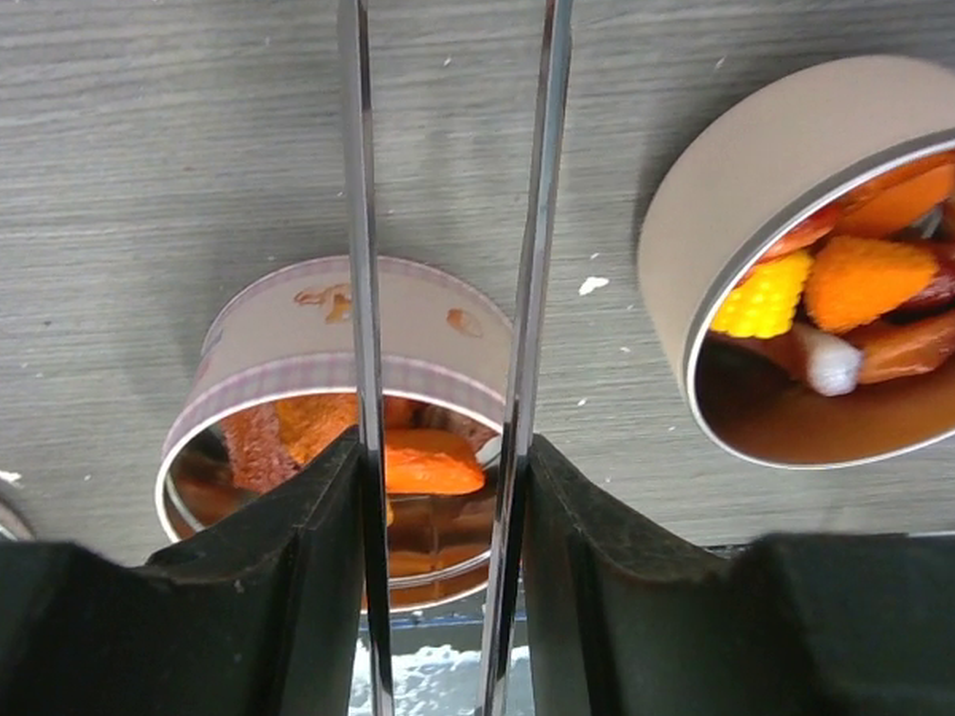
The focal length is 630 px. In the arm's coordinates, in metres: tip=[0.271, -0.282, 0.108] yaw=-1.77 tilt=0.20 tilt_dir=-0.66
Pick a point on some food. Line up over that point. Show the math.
Food: at (873, 260)
Where the gripper would land: (421, 249)
Error right in the image ≈ 0.132 m
Error up in the image ≈ 0.017 m
Image right, in the arm's axes = (cos(yaw), sin(yaw)) = (cos(-1.77), sin(-1.77)) = (-0.198, -0.980)
Image up, in the arm's axes = (-sin(yaw), cos(yaw)) = (0.980, -0.198)
Move = error right × image right + error up × image up = 0.132 × (-0.198, -0.980) + 0.017 × (0.980, -0.198) = (-0.009, -0.133) m
Goal = tip + move = (0.271, -0.282) + (-0.009, -0.133) = (0.262, -0.415) m
Distance to move = √((-0.009)² + (-0.133)²) = 0.133 m
Lined up before moving (within 0.02 m)? 0.133 ≥ 0.02, so no
